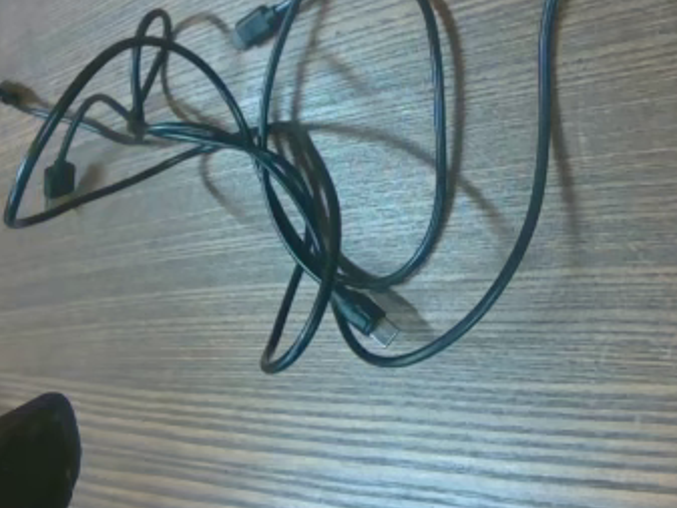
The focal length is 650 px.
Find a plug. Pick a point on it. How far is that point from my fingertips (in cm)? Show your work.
Where the fingertips would meet: pixel (394, 430), depth ≈ 9.5 cm
Plug: pixel (354, 304), depth ≈ 23.2 cm
Forward = object depth - fingertip depth = 23.2 - 9.5 = 13.7 cm
Right of the fingertips ≈ -1.4 cm
Down from the fingertips ≈ 0.5 cm
Total distance = √(forward² + right² + down²) = √(13.7² + (-1.4)² + 0.5²) = 13.8 cm
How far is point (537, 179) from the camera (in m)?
0.197
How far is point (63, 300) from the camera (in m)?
0.344
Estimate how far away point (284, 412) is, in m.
0.261
